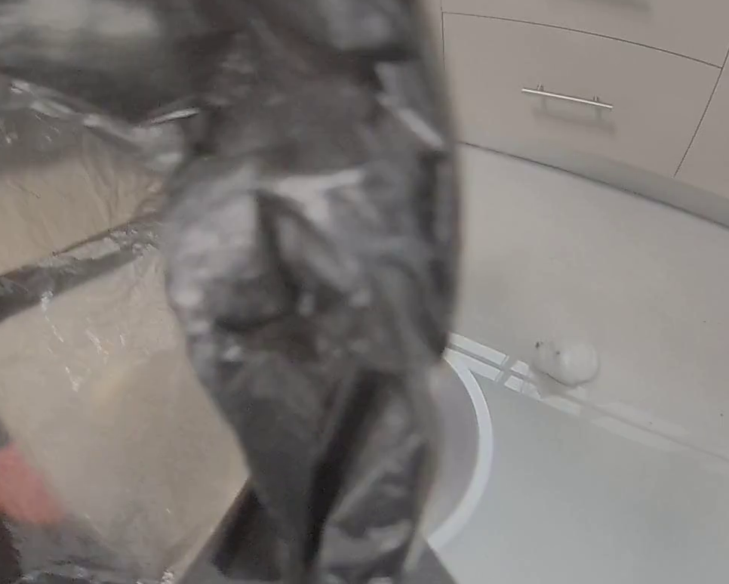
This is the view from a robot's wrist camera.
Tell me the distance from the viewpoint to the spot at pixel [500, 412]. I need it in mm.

approx. 570 mm

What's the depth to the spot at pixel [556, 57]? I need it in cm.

approx. 52.9 cm

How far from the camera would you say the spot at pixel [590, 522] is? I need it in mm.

approx. 477 mm

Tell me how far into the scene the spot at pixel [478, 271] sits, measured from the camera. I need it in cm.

approx. 69.1 cm

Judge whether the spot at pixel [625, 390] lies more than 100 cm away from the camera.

no

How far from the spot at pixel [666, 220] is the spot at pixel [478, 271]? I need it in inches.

approx. 16.3 in

